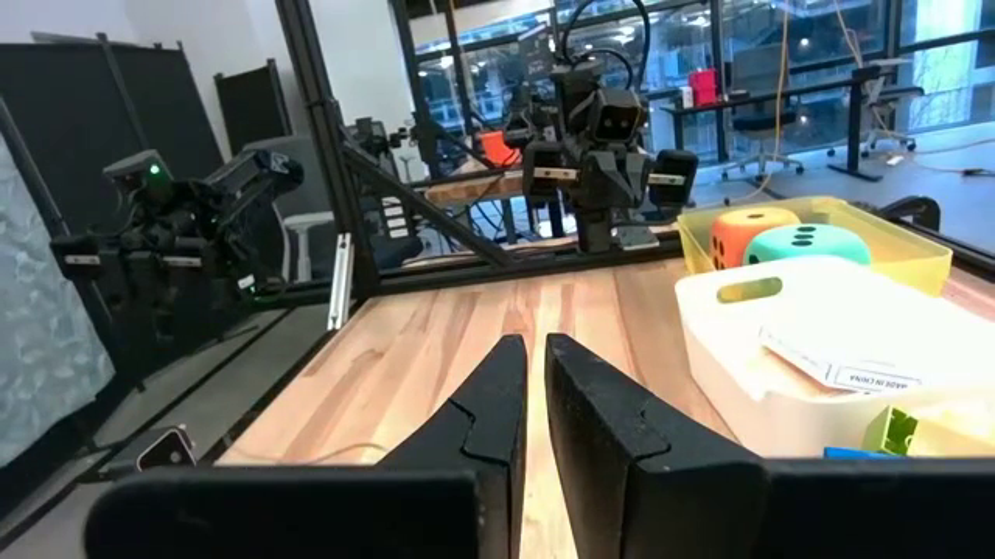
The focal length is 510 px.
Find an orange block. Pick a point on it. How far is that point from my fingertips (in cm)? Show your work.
Where the fingertips would meet: pixel (543, 362), depth ~ 10.9 cm
Orange block: pixel (740, 224), depth ~ 54.3 cm
Ahead = object depth - fingertip depth = 54.3 - 10.9 = 43.4 cm
Right of the fingertips ~ 25.5 cm
Down from the fingertips ~ -7.5 cm
Straight-line distance = sqrt(ahead**2 + right**2 + down**2) = sqrt(43.4**2 + 25.5**2 + (-7.5)**2) = 50.9 cm
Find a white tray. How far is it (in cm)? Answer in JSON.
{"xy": [789, 416], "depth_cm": 27.0}
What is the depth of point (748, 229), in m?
0.531
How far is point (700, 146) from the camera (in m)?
4.372
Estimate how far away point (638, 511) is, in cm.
5.8
